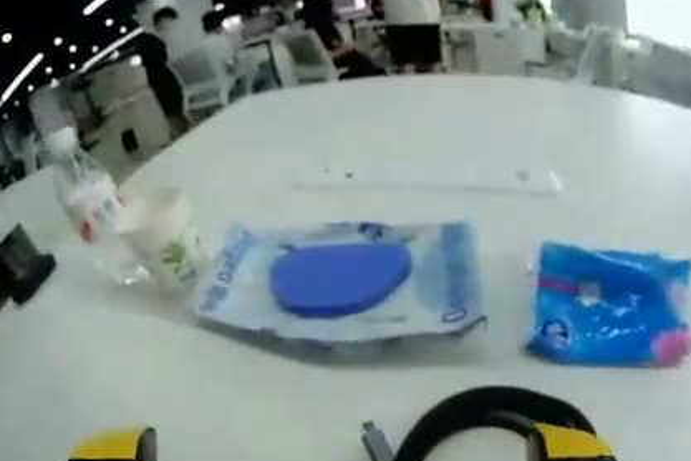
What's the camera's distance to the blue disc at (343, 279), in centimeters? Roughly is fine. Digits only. 24
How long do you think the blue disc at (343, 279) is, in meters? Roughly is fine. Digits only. 0.10
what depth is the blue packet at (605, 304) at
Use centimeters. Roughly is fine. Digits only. 18
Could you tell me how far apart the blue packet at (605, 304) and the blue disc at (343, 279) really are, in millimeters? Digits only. 181
